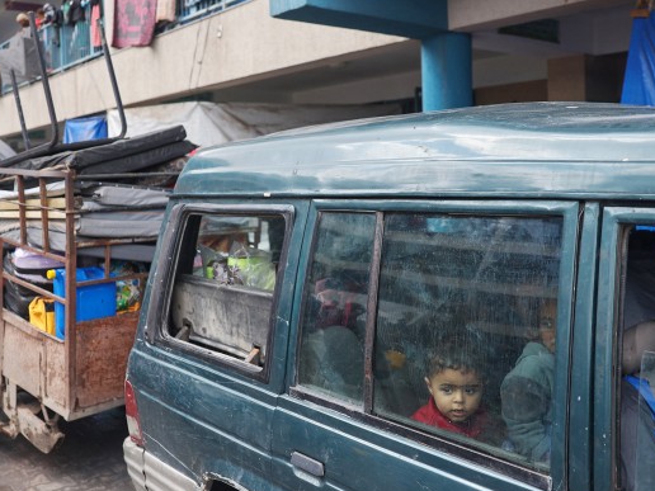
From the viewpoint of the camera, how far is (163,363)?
2810 millimetres

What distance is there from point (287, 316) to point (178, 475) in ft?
3.19

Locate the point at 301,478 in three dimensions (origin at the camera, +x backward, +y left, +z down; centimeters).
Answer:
(-215, 8, 74)

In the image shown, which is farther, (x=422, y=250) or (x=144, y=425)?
(x=144, y=425)

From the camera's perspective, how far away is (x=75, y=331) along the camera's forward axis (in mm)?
3720

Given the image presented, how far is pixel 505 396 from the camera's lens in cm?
171

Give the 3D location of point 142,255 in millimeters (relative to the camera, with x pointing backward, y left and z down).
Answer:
(-4183, 1146, 63)

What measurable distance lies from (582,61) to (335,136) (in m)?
5.81

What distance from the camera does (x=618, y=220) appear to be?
4.92 feet

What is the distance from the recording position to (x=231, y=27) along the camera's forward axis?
823cm

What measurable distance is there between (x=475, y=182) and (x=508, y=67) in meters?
7.62

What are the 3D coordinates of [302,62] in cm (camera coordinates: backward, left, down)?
(-729, 27, -198)

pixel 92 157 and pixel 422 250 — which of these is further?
pixel 92 157

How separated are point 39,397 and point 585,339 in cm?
341

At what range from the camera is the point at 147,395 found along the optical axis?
2.92 metres

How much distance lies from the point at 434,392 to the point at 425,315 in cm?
21

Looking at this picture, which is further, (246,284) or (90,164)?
(90,164)

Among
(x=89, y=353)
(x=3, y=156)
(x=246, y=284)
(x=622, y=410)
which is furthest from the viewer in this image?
(x=3, y=156)

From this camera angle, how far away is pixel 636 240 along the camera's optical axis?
1750mm

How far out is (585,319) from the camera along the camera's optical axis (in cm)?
153

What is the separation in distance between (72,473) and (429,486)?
137 inches

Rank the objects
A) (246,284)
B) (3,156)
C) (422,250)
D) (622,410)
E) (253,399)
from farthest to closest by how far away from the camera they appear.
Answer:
(3,156)
(246,284)
(253,399)
(422,250)
(622,410)

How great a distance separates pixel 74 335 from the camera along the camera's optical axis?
12.1 feet
